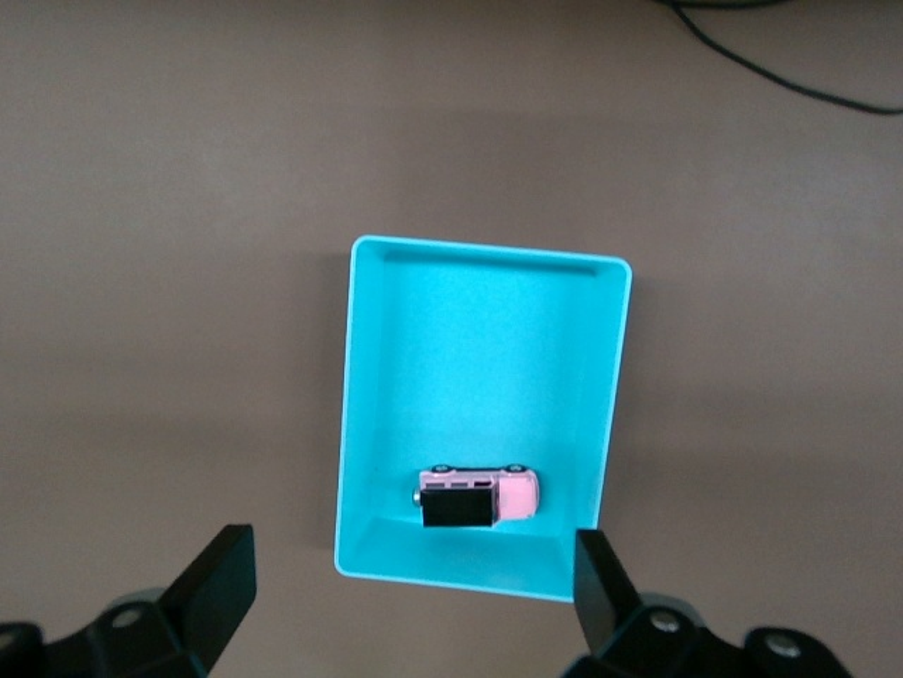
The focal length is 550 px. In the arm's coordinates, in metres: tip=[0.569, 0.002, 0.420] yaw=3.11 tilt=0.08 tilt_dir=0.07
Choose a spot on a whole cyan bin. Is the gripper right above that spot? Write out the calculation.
Whole cyan bin: pixel (484, 349)
Where the gripper would land: (472, 348)
Gap right in the image ~ 0.012 m
Gap up in the image ~ -0.001 m
Image right, in the arm's axes = (cos(yaw), sin(yaw)) = (cos(3.11), sin(3.11)) = (-1.000, 0.032)
Image up, in the arm's axes = (-sin(yaw), cos(yaw)) = (-0.032, -1.000)
Move = gap right * image right + gap up * image up = 0.012 * (-1.000, 0.032) + (-0.001) * (-0.032, -1.000) = (-0.012, 0.001) m
Target = tip + move = (0.569, 0.002) + (-0.012, 0.001) = (0.557, 0.003) m
Distance to move = sqrt((-0.012)**2 + 0.001**2) = 0.012 m
Lined up (within 0.02 m)? 0.012 < 0.02, so yes
